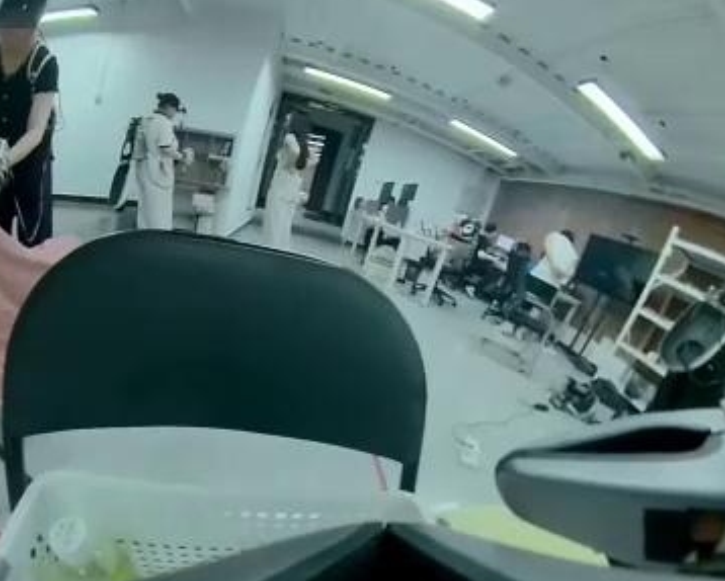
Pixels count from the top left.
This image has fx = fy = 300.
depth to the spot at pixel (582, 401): 2.03 metres
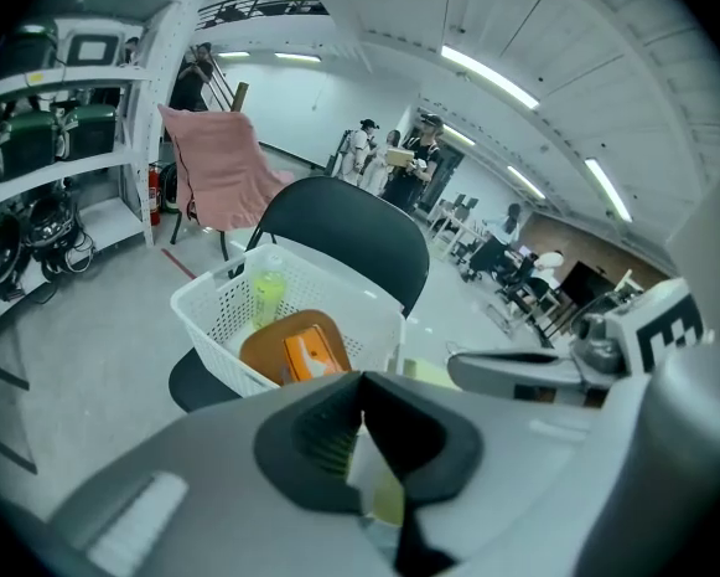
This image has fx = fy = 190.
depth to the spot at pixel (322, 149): 3.39 metres
